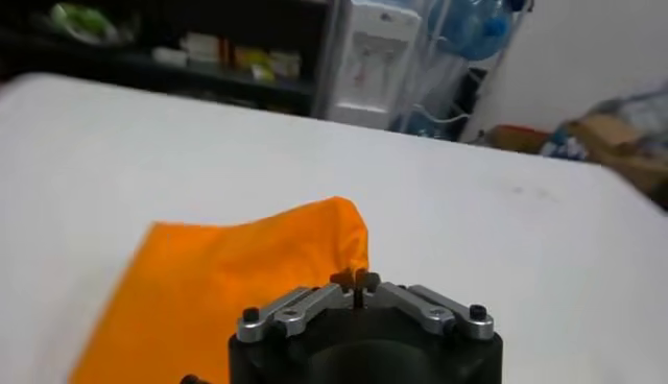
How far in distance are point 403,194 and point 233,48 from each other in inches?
55.78

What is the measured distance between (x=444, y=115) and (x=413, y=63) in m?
0.361

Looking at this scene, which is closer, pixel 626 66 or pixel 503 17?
pixel 503 17

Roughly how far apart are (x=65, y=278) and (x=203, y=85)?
4.644 ft

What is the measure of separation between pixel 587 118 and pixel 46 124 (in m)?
2.565

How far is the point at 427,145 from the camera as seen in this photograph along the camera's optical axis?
0.685m

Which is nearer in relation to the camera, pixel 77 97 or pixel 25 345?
pixel 25 345

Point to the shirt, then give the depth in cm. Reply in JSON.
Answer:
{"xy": [220, 292], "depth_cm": 28.8}

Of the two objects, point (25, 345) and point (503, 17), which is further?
point (503, 17)

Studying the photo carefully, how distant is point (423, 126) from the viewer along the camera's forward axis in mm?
1794

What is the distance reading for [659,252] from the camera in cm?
56.5

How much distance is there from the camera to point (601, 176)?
748 millimetres

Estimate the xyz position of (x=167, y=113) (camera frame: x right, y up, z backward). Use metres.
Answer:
(-0.278, 0.141, -0.572)

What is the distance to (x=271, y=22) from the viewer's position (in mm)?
1620

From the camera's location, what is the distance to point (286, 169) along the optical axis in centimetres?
52.4

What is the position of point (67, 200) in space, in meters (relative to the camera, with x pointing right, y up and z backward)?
(-0.304, -0.004, -0.389)

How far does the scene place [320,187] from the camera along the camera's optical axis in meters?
0.508

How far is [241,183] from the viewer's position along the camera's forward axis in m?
0.478
